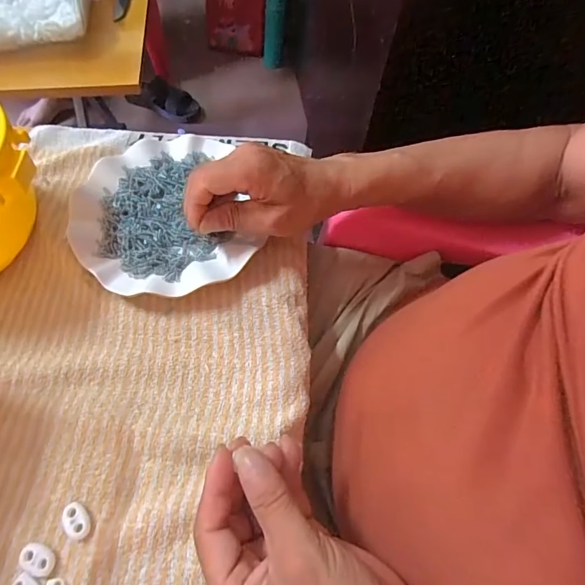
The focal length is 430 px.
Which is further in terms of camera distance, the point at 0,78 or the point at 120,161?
the point at 0,78

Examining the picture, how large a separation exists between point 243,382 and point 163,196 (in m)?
0.195

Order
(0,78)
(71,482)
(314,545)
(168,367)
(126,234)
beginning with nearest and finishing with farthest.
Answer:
(314,545) < (71,482) < (168,367) < (126,234) < (0,78)

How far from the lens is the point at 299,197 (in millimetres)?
323

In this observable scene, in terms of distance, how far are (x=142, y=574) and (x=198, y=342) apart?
155 mm

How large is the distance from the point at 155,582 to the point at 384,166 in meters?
0.335

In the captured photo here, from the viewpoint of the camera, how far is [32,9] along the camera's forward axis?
498 mm

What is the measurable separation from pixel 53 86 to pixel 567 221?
598mm

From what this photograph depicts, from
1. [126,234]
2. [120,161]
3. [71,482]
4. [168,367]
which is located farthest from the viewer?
[120,161]

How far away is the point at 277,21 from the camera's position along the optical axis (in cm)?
121.8

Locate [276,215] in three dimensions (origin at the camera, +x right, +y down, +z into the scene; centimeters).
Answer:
(-1.5, -6.0, 32.5)

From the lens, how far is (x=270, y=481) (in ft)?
0.791

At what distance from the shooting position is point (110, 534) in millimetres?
268

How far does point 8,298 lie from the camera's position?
1.119ft

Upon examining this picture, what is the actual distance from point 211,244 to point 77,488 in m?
0.215

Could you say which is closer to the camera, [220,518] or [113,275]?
[220,518]

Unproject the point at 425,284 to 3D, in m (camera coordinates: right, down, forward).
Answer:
(0.130, -0.011, 0.452)

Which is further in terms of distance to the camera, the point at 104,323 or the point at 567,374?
the point at 104,323

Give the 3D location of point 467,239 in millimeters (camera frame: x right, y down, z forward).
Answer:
(168, -55, 445)

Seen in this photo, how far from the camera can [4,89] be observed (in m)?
0.487

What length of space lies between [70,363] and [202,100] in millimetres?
1083

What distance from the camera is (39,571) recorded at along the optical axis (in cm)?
25.4

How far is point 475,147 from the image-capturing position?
1.265ft
